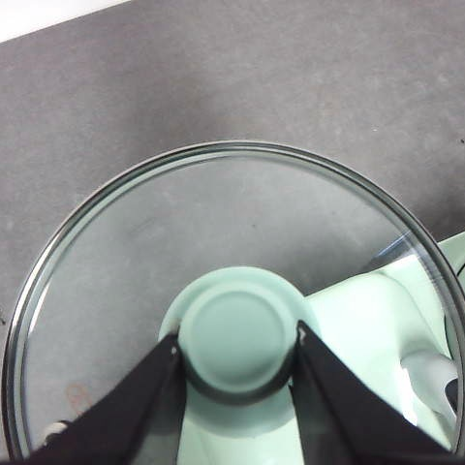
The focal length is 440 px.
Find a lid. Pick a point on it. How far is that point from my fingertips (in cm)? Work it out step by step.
Where the fingertips would meet: at (242, 338), depth ≈ 12.3 cm
Lid: at (321, 244), depth ≈ 39.5 cm
Forward = object depth − fingertip depth = 39.5 − 12.3 = 27.2 cm
Right of the fingertips ≈ 7.3 cm
Down from the fingertips ≈ -1.9 cm
Straight-line distance = √(forward² + right² + down²) = √(27.2² + 7.3² + (-1.9)²) = 28.2 cm
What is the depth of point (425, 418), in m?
0.27
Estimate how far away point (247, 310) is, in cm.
11.1
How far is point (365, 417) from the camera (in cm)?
7.6
